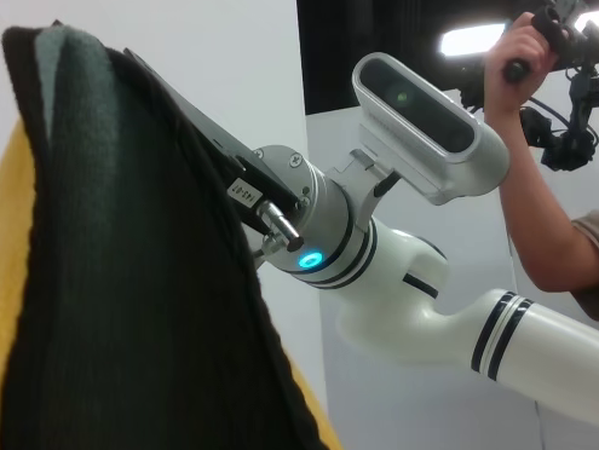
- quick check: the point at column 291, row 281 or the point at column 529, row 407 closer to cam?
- The point at column 291, row 281
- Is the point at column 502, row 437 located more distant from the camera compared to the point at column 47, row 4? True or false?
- True
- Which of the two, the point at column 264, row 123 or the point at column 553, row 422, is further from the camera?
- The point at column 553, row 422
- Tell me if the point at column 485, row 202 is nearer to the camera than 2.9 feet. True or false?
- False
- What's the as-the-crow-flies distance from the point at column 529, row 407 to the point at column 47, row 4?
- Around 3 feet
